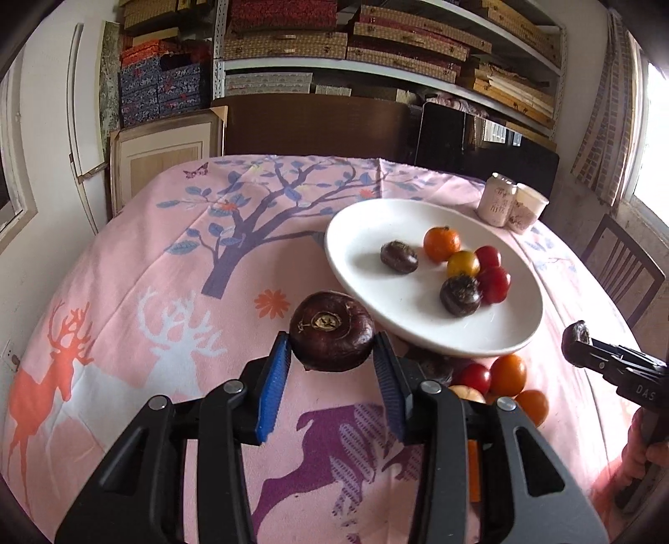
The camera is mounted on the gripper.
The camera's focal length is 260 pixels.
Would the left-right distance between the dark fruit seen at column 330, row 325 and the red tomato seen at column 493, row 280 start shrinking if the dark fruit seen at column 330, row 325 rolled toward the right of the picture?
Yes.

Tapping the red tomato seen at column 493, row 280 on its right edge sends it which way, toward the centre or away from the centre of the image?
Toward the centre.

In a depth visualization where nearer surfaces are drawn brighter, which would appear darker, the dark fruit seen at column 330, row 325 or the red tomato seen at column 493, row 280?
The red tomato.

